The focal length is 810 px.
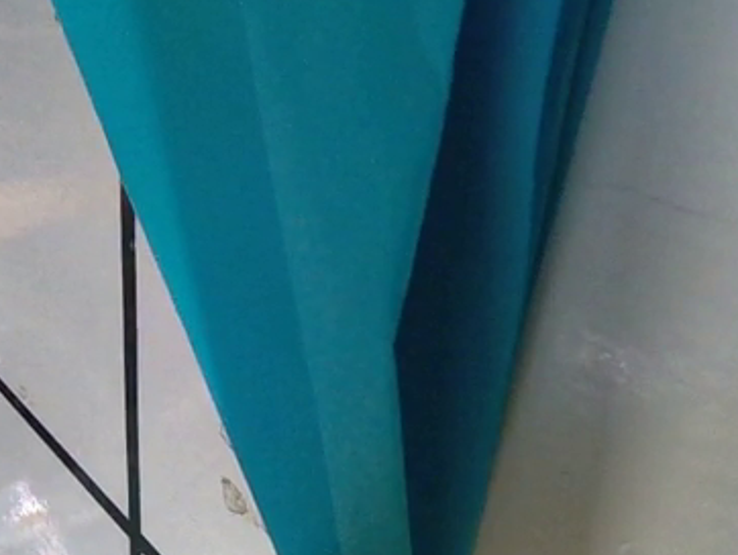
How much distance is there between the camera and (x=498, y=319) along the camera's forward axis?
65 millimetres

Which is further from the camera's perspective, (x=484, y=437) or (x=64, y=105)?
(x=64, y=105)

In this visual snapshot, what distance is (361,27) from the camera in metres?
0.064

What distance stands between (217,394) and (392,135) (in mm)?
38

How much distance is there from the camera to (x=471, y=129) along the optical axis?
0.204 ft

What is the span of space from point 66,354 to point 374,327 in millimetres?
84

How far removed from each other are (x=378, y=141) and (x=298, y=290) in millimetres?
17

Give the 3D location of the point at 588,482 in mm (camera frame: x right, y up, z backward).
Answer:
(17, -16, -65)

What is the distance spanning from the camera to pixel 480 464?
0.230 ft

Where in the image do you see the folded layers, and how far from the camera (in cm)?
[341, 164], 6.9 cm

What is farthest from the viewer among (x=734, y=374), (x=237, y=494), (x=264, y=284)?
(x=237, y=494)

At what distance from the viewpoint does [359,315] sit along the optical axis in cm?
7.2

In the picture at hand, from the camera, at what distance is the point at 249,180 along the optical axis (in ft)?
0.254

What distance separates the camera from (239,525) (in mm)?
105

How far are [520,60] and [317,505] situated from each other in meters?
0.048

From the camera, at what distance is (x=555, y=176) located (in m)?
0.061

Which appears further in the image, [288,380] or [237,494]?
[237,494]

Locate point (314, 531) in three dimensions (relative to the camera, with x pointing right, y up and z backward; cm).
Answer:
(-0.6, -2.7, -8.3)
